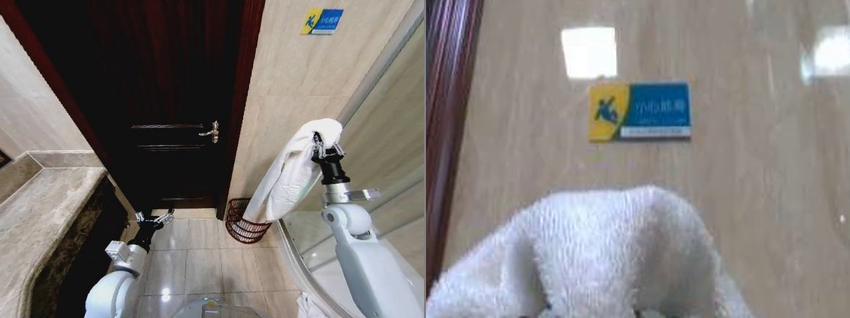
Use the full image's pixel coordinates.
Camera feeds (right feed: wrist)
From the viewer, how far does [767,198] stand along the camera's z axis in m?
0.55

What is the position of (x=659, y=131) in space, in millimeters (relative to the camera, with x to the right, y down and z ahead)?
(23, -26, 580)

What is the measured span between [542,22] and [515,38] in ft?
0.14

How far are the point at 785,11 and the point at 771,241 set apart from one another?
0.821ft

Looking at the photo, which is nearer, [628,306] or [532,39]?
[628,306]

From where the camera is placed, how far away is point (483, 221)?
20.85 inches

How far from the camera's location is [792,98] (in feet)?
1.96

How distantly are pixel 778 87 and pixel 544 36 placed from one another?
307 millimetres

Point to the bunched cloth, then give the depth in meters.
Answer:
(600, 253), 0.179 meters

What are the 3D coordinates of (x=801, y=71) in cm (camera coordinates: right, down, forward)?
(19.7, -8.1, 61.2)

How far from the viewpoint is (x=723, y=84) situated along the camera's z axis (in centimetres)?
60.6

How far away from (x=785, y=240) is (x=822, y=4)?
26.2 cm

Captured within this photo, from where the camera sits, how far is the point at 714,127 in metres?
0.58

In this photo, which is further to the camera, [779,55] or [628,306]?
[779,55]

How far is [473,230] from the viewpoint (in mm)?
523

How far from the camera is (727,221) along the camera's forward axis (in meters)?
0.54

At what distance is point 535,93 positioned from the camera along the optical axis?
1.980ft
